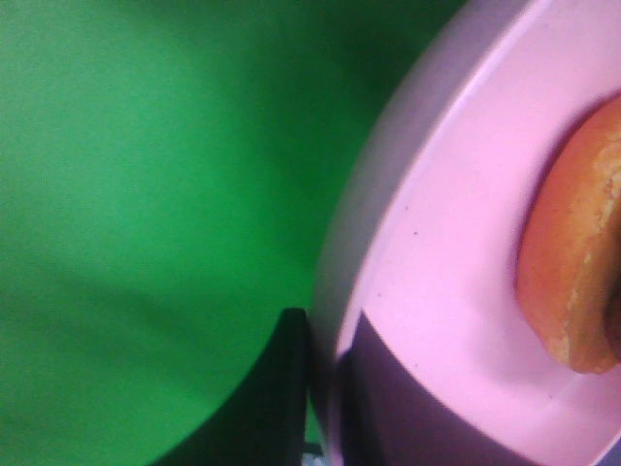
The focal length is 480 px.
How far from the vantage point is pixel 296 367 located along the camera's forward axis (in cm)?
8.8

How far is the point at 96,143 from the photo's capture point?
0.558 feet

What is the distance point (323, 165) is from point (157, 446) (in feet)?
0.494

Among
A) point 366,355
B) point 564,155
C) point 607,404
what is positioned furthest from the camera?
point 607,404

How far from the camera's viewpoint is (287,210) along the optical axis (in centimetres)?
22.5

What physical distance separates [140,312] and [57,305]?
1.22 inches

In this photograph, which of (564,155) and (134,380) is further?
(134,380)

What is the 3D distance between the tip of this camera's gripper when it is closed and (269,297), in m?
0.117

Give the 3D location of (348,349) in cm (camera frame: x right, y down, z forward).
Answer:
(0.7, 2.6, 9.4)

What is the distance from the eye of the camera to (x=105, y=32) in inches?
6.53

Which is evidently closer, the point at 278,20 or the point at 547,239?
the point at 547,239

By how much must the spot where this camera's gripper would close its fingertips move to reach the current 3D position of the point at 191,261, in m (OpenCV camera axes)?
(-0.050, -0.012, 0.084)

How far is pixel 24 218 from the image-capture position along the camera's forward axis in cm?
16.4

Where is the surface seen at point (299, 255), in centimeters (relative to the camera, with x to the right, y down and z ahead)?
(-0.6, 2.0, 23.7)

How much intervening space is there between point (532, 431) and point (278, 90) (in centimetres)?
16.3

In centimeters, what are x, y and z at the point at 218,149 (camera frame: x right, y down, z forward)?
(-3.7, -2.7, 19.8)

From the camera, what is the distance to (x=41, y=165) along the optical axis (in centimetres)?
16.3

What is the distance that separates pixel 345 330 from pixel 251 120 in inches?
5.19

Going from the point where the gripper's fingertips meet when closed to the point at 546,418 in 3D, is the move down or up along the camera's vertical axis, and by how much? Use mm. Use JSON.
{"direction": "down", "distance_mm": 42}

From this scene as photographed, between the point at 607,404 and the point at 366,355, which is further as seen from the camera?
the point at 607,404

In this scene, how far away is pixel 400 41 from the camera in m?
0.233

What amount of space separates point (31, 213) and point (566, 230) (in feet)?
0.557

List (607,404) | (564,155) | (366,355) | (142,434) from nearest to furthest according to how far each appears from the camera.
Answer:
(366,355), (564,155), (607,404), (142,434)

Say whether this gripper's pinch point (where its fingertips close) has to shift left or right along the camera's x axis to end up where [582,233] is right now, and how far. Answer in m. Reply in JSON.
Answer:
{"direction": "right", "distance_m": 0.078}

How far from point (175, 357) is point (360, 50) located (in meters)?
0.161

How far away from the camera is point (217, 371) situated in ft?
0.760

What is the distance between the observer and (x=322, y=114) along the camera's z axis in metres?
0.221
